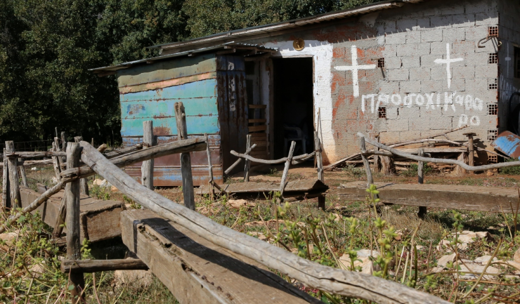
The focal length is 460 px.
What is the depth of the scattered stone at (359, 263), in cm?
367.6
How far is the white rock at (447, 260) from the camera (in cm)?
390.6
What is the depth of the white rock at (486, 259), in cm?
406.6
